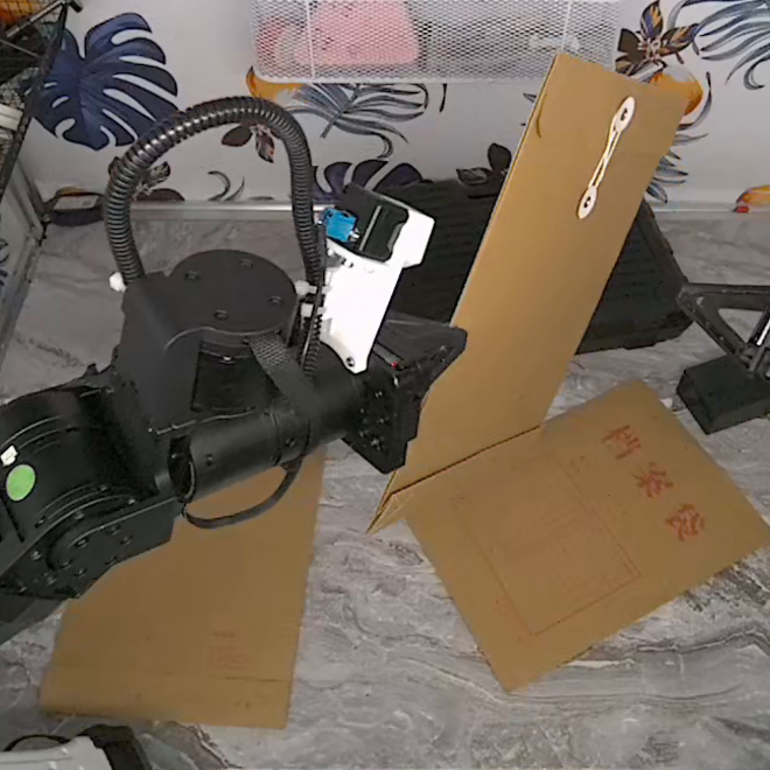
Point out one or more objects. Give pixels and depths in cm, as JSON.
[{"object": "brown kraft file bag", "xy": [215, 642], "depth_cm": 86.1}, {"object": "brown file bag stack", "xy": [545, 543], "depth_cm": 93.0}, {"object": "black round tape roll", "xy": [69, 207], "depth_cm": 123.1}]
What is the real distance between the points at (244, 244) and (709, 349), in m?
0.631
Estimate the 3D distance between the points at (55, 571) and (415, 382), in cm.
19.1
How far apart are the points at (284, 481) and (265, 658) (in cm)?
43.5
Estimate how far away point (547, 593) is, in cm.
90.0
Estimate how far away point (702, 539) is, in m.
0.936
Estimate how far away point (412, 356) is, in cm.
46.6
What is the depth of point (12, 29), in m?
0.953
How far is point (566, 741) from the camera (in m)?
0.810
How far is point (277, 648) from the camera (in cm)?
86.1
